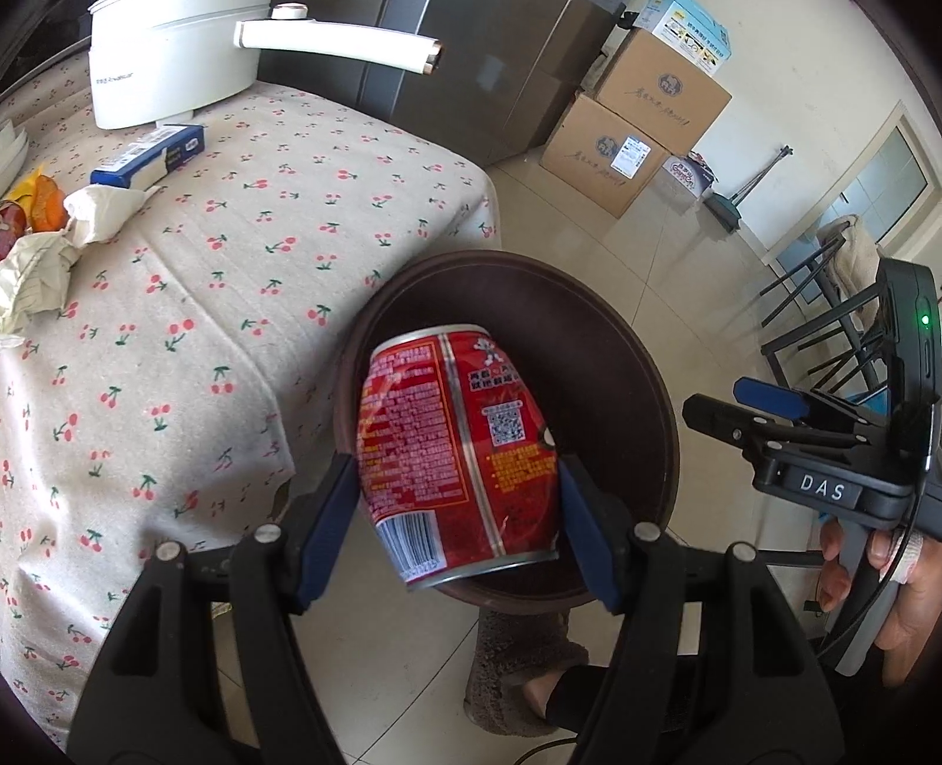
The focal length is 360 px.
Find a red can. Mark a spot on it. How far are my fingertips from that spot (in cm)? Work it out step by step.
Where the fingertips would meet: pixel (454, 465), depth: about 13.1 cm
Red can: pixel (456, 452), depth: about 10.3 cm
Forward = object depth - fingertip depth = 10.3 - 13.1 = -2.8 cm
Right of the fingertips: about 0.1 cm
Down from the fingertips: about -1.1 cm
Total distance = sqrt(forward^2 + right^2 + down^2) = sqrt((-2.8)^2 + 0.1^2 + (-1.1)^2) = 3.0 cm
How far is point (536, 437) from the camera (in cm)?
10.7
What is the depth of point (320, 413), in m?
0.218
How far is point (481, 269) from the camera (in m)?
0.277
